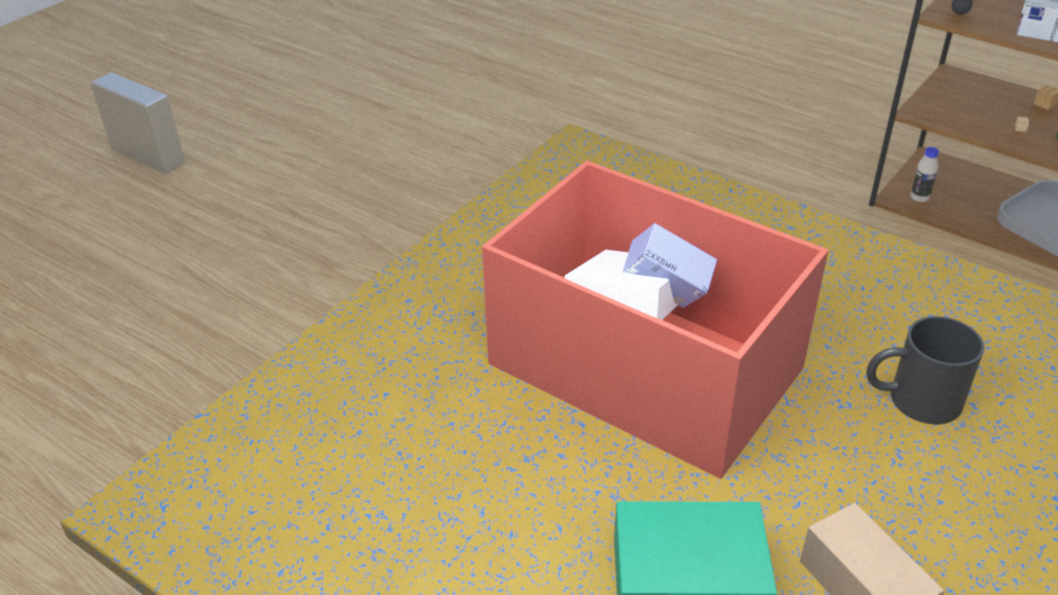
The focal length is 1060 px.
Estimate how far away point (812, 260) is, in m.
1.082
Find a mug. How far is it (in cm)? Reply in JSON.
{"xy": [928, 378], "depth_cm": 110.0}
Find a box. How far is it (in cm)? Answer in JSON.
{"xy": [671, 264], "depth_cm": 110.7}
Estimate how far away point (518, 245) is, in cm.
116.0
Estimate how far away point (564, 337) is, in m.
1.109
